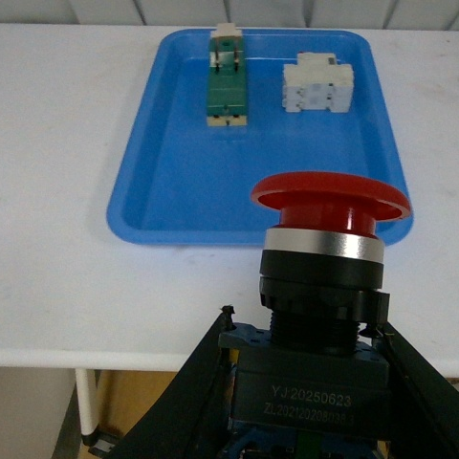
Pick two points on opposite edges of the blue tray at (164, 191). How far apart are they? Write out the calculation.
Real span: about 26.0 cm
Edges: (130, 136), (394, 139)
Span in pixels = sqrt((394 - 130)^2 + (139 - 136)^2) = 264 px
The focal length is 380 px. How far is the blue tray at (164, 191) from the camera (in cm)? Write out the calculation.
Distance = focal length * real span / span in pixels = 380 * 26.0 / 264 = 37.4 cm
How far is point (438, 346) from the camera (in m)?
0.288
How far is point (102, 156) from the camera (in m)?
0.400
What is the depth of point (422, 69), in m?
0.495
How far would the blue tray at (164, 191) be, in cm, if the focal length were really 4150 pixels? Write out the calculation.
Distance = focal length * real span / span in pixels = 4150 * 26.0 / 264 = 408.7 cm
